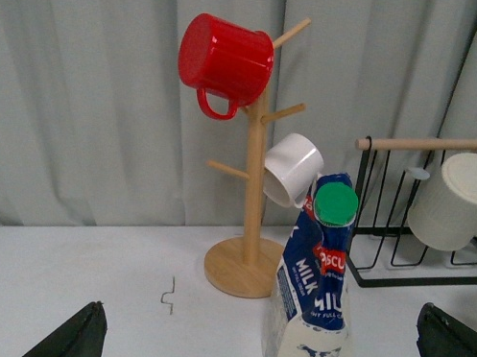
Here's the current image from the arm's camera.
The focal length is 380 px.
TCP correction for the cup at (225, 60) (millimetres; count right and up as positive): [-4, 26]
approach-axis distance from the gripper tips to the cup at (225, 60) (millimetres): 291
